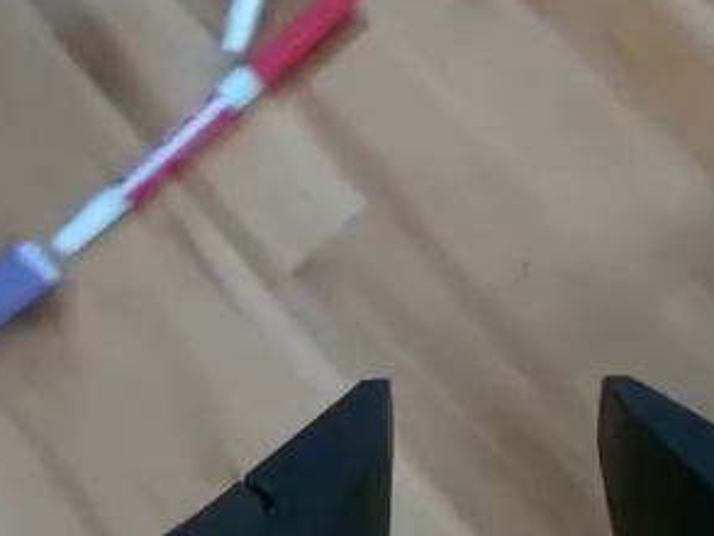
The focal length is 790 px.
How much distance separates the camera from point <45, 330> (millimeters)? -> 282 mm
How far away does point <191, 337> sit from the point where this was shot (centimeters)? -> 27.0 cm
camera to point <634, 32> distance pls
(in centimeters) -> 26.1 cm
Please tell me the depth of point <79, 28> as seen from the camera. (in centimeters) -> 30.6 cm
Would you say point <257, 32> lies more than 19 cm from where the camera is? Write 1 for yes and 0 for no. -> 1
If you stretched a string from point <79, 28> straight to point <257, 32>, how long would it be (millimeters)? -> 70 mm
